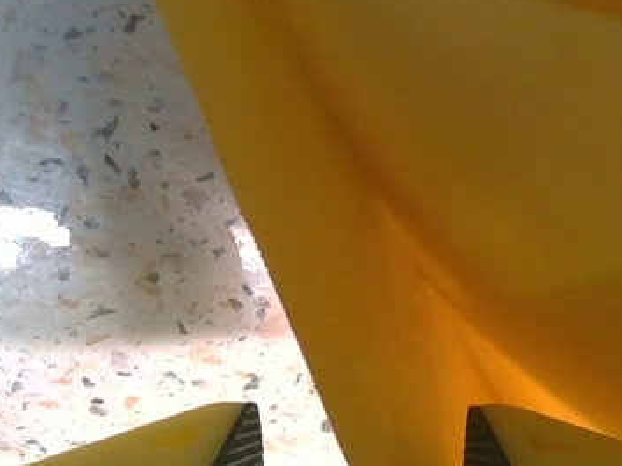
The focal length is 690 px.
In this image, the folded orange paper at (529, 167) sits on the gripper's right.
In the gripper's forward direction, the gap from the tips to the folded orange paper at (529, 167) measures 22 millimetres.
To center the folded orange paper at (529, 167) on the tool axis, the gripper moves 24 millimetres to the right and 30 millimetres up.
